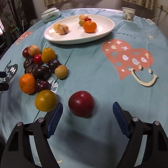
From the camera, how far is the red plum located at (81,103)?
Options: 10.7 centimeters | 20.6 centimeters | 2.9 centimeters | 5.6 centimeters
10.7 centimeters
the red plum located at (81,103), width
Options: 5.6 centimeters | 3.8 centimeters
3.8 centimeters
